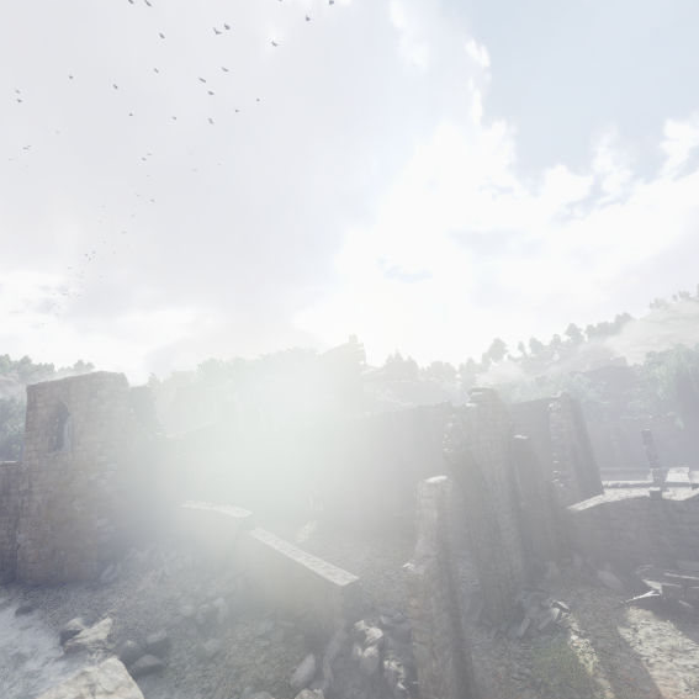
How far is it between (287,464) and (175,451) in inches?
315

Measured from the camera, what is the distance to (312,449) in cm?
2780

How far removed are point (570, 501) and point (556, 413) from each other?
5204 millimetres

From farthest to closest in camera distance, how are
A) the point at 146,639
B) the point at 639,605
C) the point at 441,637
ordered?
the point at 146,639, the point at 639,605, the point at 441,637

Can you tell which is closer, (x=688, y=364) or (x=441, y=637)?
(x=441, y=637)

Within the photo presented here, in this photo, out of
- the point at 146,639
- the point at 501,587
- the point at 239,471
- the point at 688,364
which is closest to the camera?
the point at 501,587

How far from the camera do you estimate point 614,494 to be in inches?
678

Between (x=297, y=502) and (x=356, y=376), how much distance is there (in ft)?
123

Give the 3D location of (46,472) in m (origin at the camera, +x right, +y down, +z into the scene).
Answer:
(-17.85, 7.37, 22.35)

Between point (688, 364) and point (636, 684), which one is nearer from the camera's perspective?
point (636, 684)

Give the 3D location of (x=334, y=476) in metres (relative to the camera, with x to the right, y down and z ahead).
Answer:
(-1.05, 8.63, 26.22)

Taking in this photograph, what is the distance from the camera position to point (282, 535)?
23713 mm

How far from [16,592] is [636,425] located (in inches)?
2009

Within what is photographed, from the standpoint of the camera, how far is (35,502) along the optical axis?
22182mm

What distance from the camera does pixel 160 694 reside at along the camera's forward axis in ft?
40.0

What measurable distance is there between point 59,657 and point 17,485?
14.9m

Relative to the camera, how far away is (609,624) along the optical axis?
12543 mm

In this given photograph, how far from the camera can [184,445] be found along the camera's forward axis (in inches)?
1258

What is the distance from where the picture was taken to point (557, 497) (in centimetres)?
1781

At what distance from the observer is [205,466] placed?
27331 mm

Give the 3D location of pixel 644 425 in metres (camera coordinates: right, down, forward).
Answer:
(28.96, 7.77, 40.07)

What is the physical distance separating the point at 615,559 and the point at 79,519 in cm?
2624

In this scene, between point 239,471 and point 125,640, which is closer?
point 125,640
